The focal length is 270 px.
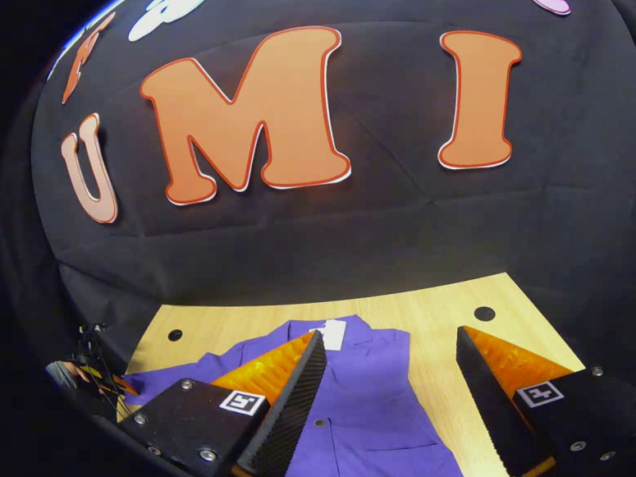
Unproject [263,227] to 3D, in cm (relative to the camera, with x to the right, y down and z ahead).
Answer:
(-10.7, -2.4, 50.9)

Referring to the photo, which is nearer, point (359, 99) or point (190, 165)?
point (359, 99)

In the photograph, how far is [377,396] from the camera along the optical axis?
0.389 m

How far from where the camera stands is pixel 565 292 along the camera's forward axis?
1.823 feet

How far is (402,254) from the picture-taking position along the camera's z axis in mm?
562

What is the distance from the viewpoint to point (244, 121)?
361 mm

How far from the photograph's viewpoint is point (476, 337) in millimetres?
110

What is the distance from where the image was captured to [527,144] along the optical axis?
1.176ft

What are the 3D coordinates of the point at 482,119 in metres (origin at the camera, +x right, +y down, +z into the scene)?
(0.265, -0.231, 0.337)

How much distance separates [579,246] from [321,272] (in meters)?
0.732

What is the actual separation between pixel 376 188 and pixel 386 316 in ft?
1.202

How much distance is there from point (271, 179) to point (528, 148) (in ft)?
1.622

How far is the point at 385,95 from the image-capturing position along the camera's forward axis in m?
0.330

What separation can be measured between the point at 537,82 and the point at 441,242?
1.465ft

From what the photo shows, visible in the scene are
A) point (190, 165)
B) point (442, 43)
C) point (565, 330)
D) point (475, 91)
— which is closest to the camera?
point (442, 43)

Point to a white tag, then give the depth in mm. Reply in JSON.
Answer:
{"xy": [332, 334], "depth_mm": 579}

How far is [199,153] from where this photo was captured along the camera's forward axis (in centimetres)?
40.1

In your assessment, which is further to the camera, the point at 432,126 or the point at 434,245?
the point at 434,245
